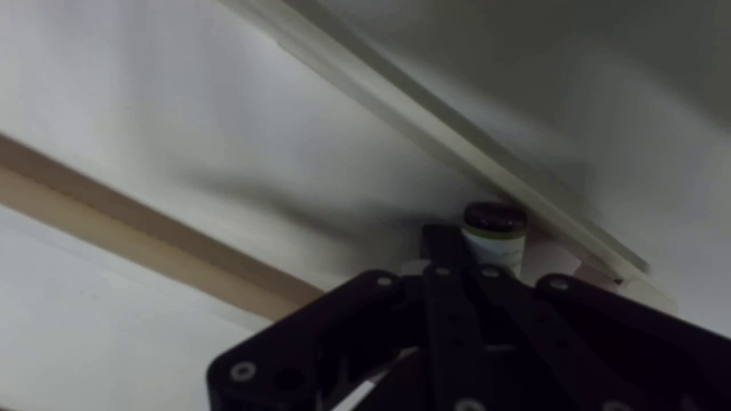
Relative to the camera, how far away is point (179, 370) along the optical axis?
16.8cm

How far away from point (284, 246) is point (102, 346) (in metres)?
0.077

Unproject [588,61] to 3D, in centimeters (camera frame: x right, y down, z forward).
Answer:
(9.0, -6.0, 17.1)

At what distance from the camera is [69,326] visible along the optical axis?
0.153m

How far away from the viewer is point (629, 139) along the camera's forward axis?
0.188 meters

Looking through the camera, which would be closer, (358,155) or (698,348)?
(698,348)

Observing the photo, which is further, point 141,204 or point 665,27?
point 665,27

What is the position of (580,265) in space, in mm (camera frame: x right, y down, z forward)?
(95, 26, 188)

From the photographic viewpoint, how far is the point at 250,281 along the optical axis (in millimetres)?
161

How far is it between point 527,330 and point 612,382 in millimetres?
21

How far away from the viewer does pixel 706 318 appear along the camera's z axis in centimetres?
23.7

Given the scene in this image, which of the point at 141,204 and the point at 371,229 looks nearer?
the point at 141,204

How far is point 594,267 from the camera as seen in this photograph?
0.607 feet

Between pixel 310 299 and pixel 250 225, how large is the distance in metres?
0.040

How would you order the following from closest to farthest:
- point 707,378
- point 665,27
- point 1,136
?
1. point 707,378
2. point 1,136
3. point 665,27

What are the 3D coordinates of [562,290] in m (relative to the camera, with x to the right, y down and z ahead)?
(0.055, 0.023, 0.117)

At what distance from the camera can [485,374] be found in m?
0.077

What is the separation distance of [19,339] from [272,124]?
0.391 feet

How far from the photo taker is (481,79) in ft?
0.535

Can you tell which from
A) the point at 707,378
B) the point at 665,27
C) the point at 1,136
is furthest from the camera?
the point at 665,27

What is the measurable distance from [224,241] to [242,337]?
0.041 metres

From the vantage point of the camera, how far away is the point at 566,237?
0.569 ft

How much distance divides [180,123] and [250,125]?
2.3 centimetres
